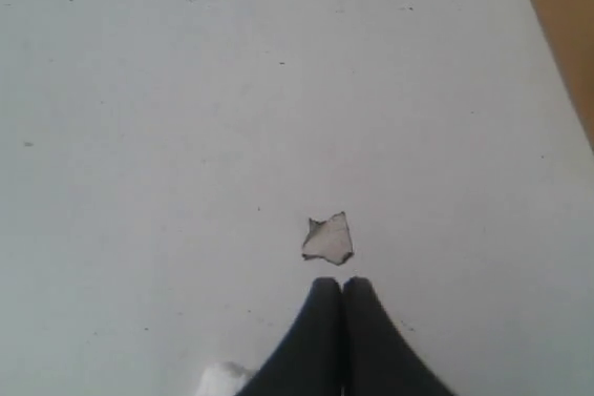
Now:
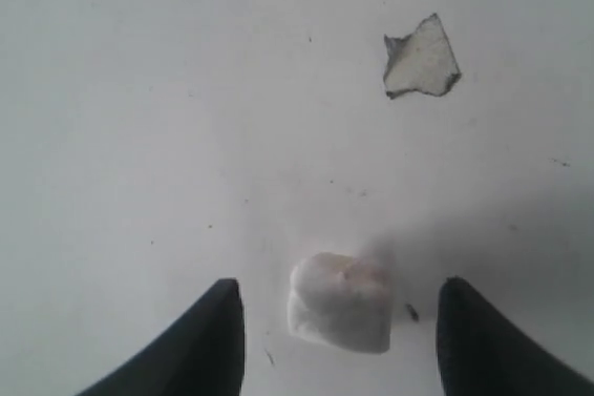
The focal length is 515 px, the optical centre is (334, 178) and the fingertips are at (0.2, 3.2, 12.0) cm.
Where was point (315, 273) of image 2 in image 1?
[224, 371]
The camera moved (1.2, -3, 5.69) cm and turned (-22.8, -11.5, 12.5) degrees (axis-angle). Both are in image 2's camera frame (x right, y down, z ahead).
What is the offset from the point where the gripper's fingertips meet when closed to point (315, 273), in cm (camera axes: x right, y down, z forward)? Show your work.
In image 1: (224, 371)
Lens distortion: small
Corrected for the turn = (224, 371) rotated by (22.8, 11.5, -12.5) degrees = (352, 164)
Shift in y = 164 − 273 = -109 px
Pixels from centre = 164 − 178 = -14 px
Depth = (focal length × move down − pixels from centre × move ahead) / shift = (515 × (-3) − (-14) × 5.69) / (-109) = (-1545 − (-79.66)) / (-109) = -1465.34 / (-109) = 13.4 cm
Right of the camera = (x − centre x) × depth / focal length = (315 − 334) × 13.4 / 515 = -0.5 cm
Down from the camera = (y − centre y) × depth / focal length = (273 − 178) × 13.4 / 515 = 2.5 cm
Offset = (right, down, depth) − fingertips = (-0.5, 2.5, 13.4) − (0.2, 3.2, 12.0) = (-0.7, -0.7, 1.4) cm
Between the fingers? no
